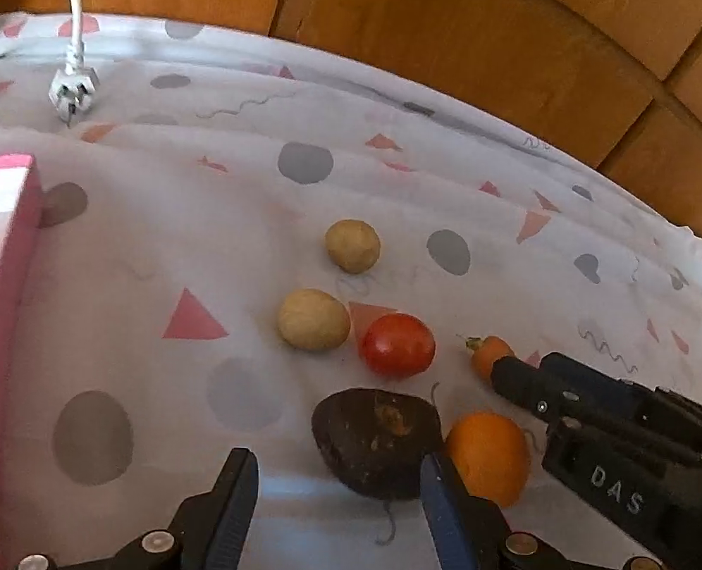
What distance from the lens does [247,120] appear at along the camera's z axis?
10.46 inches

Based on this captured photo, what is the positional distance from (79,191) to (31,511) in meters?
0.15

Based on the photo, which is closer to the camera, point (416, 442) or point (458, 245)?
point (416, 442)

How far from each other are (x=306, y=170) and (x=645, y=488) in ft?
0.72

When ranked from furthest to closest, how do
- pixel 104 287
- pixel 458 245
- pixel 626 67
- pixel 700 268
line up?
pixel 700 268, pixel 626 67, pixel 458 245, pixel 104 287

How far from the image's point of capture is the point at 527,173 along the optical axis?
1.211 ft

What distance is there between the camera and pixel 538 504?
0.17m

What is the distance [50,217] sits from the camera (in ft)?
0.54

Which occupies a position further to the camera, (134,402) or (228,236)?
(228,236)

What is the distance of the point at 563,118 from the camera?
1.299ft

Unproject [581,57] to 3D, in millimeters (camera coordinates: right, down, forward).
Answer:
(226, -233, 342)

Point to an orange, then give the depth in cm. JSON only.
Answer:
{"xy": [490, 456], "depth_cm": 13.9}

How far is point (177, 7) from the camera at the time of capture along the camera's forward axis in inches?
11.51

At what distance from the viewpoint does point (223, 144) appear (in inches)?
8.82

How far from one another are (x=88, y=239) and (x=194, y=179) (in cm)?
6.2

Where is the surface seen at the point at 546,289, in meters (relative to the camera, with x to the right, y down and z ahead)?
(0.133, 0.000, 0.275)

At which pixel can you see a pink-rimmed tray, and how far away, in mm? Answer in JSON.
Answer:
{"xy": [10, 305], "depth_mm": 121}

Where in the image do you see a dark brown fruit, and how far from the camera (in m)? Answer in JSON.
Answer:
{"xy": [377, 439], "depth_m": 0.134}

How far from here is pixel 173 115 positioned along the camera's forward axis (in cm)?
24.7

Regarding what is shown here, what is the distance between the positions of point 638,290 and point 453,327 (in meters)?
0.24
